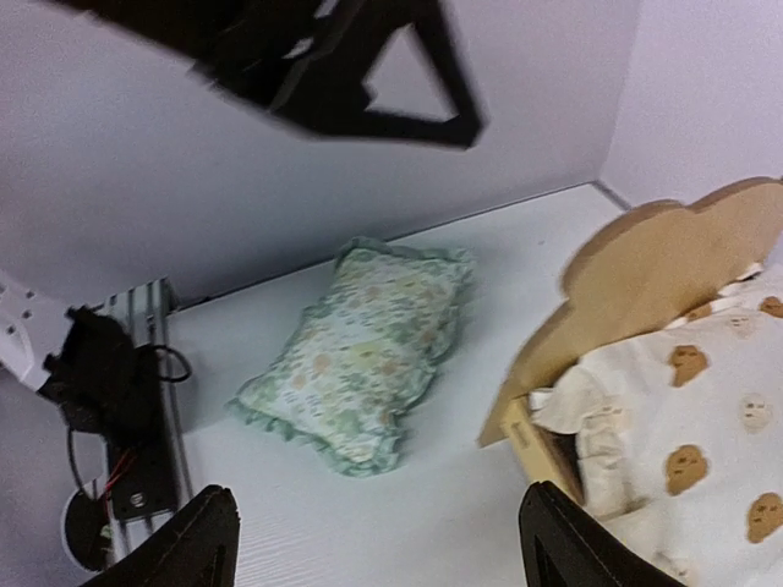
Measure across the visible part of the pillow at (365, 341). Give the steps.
Physical span ≈ 14.6 cm
Edges: (305, 309), (432, 377)
Apparent span = √((432 − 305)² + (377 − 309)²) = 144 px
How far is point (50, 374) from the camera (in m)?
0.244
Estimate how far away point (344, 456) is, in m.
0.341
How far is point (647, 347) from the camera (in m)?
0.291
